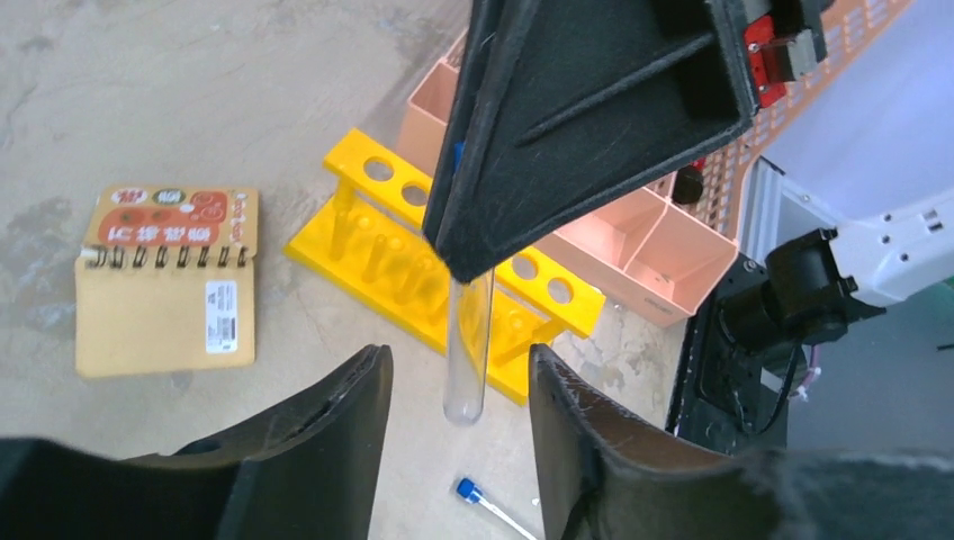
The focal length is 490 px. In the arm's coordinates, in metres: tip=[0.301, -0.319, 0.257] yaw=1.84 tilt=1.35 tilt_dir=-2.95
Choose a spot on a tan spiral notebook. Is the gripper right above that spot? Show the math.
Tan spiral notebook: pixel (170, 242)
Where the gripper would land: (366, 461)
Error right in the picture ≈ -0.155 m
Error up in the picture ≈ 0.130 m
Picture right, in the arm's axes = (cos(yaw), sin(yaw)) = (cos(1.84), sin(1.84)) = (-0.266, 0.964)
Picture up, in the arm's axes = (-sin(yaw), cos(yaw)) = (-0.964, -0.266)
Move = error right · picture right + error up · picture up = -0.155 · (-0.266, 0.964) + 0.130 · (-0.964, -0.266) = (-0.084, -0.184) m
Goal = tip + move = (0.301, -0.319) + (-0.084, -0.184) = (0.217, -0.503) m
Distance to move = √((-0.084)² + (-0.184)²) = 0.202 m
Lined up (within 0.02 m)? 0.202 ≥ 0.02, so no
